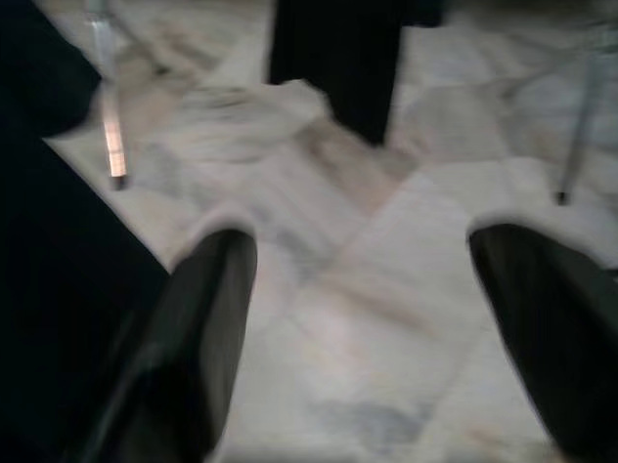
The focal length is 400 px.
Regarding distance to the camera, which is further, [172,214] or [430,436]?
[172,214]

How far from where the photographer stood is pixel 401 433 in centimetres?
67.0

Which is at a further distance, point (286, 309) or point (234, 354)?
point (286, 309)

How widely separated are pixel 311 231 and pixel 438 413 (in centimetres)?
43.5

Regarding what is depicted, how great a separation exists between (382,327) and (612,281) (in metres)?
0.752

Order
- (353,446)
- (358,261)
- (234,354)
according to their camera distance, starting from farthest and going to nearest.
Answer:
(358,261)
(353,446)
(234,354)

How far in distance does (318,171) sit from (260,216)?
0.198m

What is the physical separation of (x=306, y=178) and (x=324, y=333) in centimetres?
38.6

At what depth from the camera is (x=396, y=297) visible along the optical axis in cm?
82.1

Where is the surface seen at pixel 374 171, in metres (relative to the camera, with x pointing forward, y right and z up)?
(0.995, 0.166, 0.155)

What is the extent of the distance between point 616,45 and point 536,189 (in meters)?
0.347

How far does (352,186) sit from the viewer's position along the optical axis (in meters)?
0.961

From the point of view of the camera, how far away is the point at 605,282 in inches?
2.57

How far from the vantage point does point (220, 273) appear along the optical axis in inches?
2.71

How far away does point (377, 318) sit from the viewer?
79.6cm

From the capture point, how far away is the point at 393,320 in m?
0.797

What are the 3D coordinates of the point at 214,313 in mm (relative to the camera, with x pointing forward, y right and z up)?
(64, -15, -13)

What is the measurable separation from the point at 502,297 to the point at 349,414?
668 mm

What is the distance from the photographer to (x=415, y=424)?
26.81 inches

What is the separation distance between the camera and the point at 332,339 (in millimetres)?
766

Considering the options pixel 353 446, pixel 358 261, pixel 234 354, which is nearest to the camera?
pixel 234 354

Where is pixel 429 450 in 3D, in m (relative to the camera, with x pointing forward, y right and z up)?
(0.657, 0.203, -0.368)

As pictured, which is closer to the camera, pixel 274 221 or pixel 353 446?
pixel 353 446
